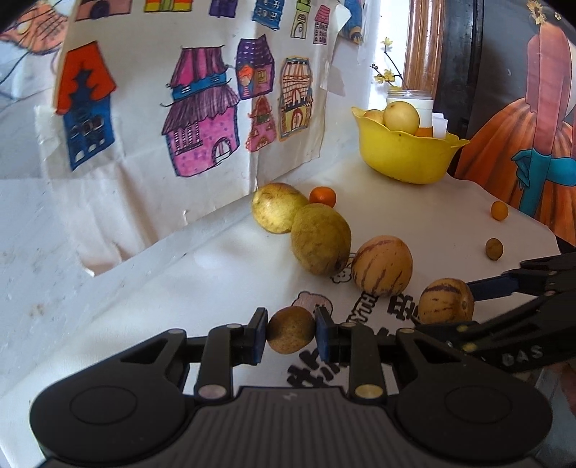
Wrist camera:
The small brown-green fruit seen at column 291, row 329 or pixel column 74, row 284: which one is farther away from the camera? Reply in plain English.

Of the small brown-green fruit seen at column 291, row 329 and pixel column 74, row 284, the one with the larger depth is pixel column 74, row 284.

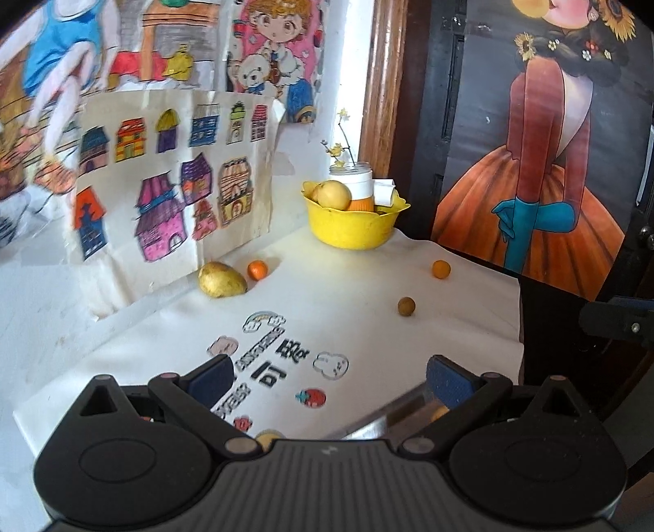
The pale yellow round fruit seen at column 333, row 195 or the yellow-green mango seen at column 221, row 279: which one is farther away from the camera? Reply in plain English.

Of the pale yellow round fruit seen at column 333, row 195 and the yellow-green mango seen at column 221, row 279, the one with the larger depth is the pale yellow round fruit.

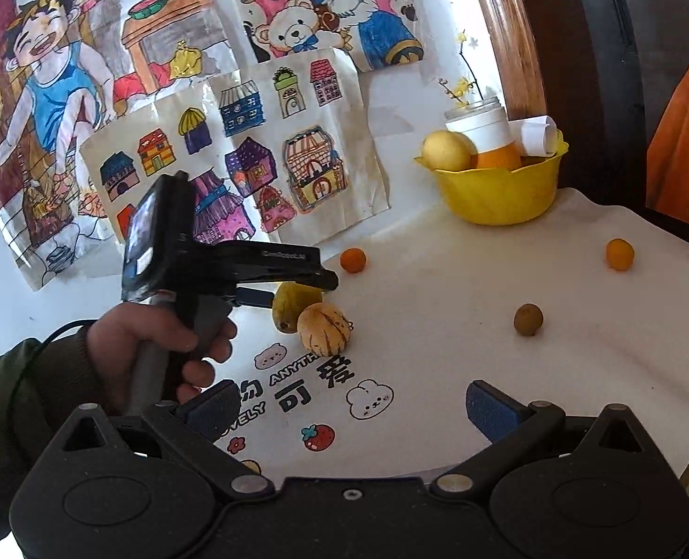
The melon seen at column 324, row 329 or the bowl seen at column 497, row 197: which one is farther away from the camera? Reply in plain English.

Of the melon seen at column 324, row 329 and the bowl seen at column 497, row 197, the one with the larger depth is the bowl.

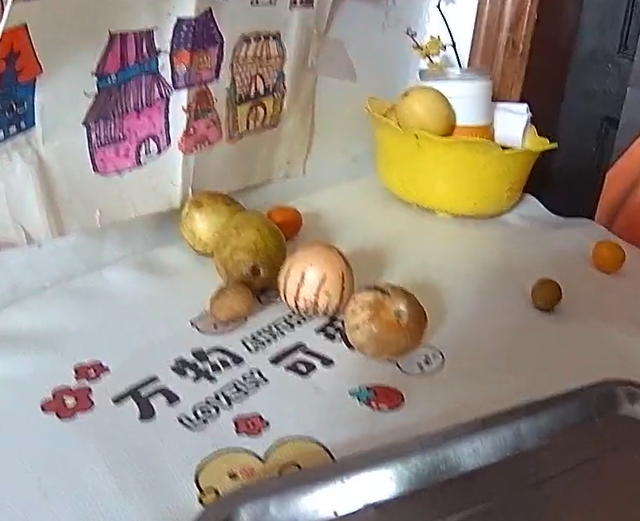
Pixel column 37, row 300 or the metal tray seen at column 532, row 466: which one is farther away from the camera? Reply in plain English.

Of pixel column 37, row 300 and the metal tray seen at column 532, row 466, the one with the larger depth is pixel column 37, row 300.

